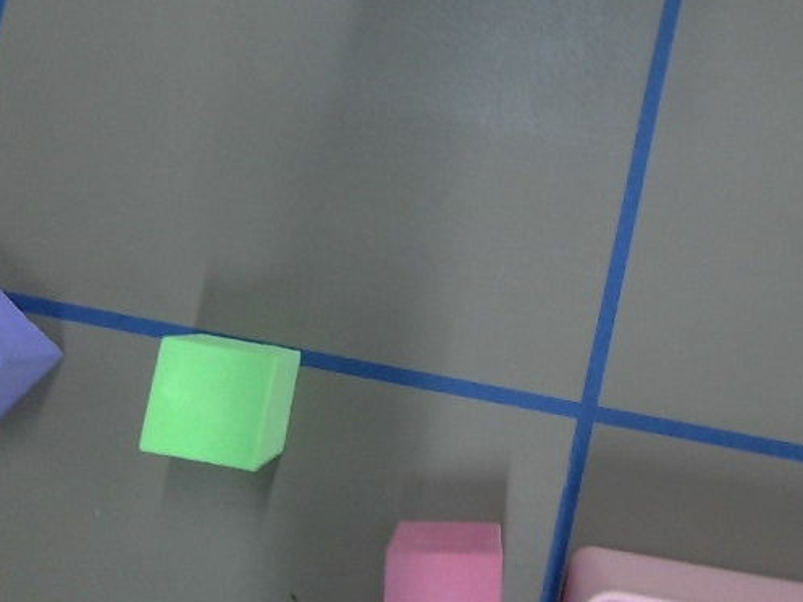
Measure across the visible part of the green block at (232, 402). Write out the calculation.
Physical size: about 7.4 cm
Endpoints: (153, 388), (288, 413)
Size in pixels = sqrt((288 - 153)^2 + (413 - 388)^2) = 137 px
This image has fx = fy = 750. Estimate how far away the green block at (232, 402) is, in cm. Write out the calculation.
Depth = focal length * physical size / size in pixels = 750 * 7.4 / 137 = 40.5 cm
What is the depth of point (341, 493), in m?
0.45
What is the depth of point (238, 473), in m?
0.45
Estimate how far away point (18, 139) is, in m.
0.45
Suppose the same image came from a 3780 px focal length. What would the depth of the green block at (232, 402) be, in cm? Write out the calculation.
Depth = focal length * physical size / size in pixels = 3780 * 7.4 / 137 = 204.2 cm
